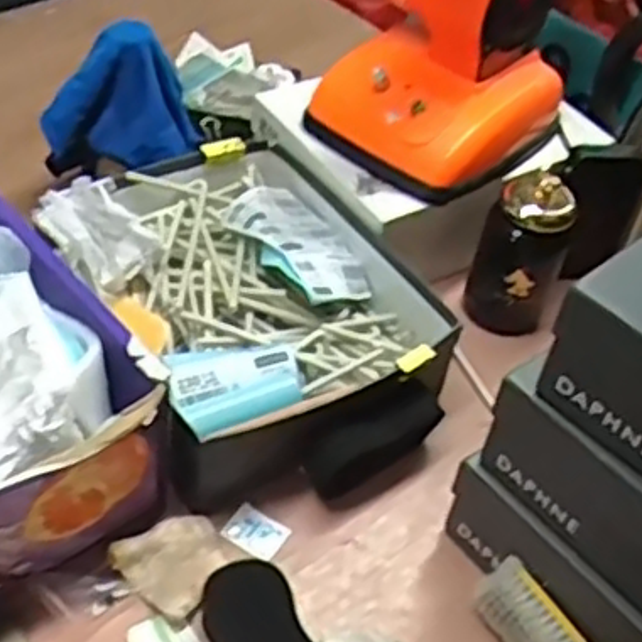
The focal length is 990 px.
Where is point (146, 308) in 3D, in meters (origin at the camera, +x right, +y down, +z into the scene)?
(-0.147, -0.011, 0.831)

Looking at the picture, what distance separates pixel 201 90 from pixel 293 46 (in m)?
0.253

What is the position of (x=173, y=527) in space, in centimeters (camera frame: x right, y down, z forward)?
(-11.0, 15.4, 72.7)

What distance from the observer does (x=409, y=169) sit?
896mm

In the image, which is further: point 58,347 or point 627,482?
point 58,347

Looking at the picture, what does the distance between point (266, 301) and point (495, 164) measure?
254mm

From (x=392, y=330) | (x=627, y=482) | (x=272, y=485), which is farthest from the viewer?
(x=392, y=330)

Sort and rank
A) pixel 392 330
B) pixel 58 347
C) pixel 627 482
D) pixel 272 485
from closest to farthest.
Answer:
pixel 627 482 → pixel 58 347 → pixel 272 485 → pixel 392 330

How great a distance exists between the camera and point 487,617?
0.725m

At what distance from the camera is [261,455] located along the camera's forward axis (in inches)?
30.41

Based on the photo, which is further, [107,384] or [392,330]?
[392,330]

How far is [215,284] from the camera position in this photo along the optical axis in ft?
2.798

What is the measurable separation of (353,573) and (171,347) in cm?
23.9

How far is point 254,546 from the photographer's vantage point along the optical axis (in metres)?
0.761

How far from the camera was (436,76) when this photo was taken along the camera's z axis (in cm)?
89.2

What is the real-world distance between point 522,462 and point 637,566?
0.100m

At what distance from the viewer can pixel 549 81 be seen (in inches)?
37.23

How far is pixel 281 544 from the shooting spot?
760 millimetres

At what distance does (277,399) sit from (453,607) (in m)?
0.206

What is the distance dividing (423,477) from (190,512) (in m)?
0.193

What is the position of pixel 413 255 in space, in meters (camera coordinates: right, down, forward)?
(0.092, -0.065, 1.001)

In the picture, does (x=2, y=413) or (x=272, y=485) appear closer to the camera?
(x=2, y=413)

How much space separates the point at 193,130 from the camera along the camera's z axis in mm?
955
